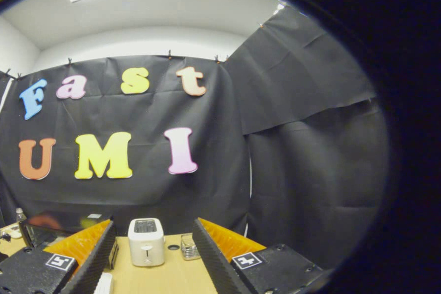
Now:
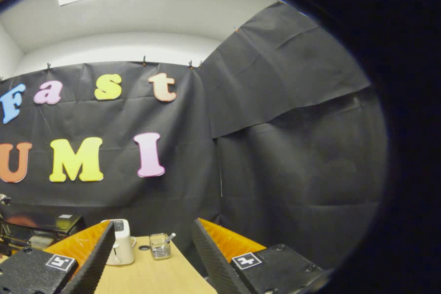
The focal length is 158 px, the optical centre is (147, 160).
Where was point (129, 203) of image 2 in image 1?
[160, 201]
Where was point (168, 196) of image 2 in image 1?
[198, 194]
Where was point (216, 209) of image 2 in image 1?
[245, 208]
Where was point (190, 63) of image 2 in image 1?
[216, 57]
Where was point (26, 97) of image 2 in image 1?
[48, 93]
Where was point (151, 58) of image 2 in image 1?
[176, 52]
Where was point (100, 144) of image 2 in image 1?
[129, 140]
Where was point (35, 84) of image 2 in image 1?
[57, 79]
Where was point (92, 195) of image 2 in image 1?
[120, 192]
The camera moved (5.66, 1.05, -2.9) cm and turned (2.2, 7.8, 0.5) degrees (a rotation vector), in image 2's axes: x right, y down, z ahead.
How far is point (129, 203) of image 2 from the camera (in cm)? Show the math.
Same point in image 1: (160, 201)
Lens distortion: too large to triangulate
Estimated depth ~ 87.9 cm
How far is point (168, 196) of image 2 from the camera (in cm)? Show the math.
Same point in image 1: (198, 194)
Lens distortion: too large to triangulate
Estimated depth ~ 91.2 cm
